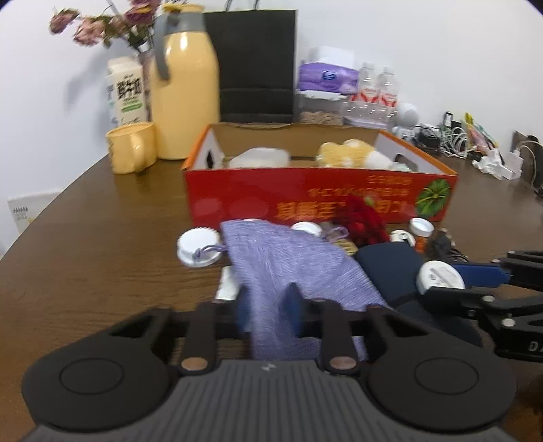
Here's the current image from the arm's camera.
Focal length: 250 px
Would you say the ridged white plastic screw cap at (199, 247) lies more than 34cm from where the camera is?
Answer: no
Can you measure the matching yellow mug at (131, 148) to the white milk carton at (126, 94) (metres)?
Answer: Just about 0.179m.
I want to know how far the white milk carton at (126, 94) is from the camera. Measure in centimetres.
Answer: Depth: 43.4cm.
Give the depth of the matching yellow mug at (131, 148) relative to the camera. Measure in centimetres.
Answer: Estimated at 38.0cm.
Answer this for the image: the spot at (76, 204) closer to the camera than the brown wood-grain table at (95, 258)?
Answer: no
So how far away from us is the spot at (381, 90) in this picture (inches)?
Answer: Roughly 23.4in from the viewpoint.
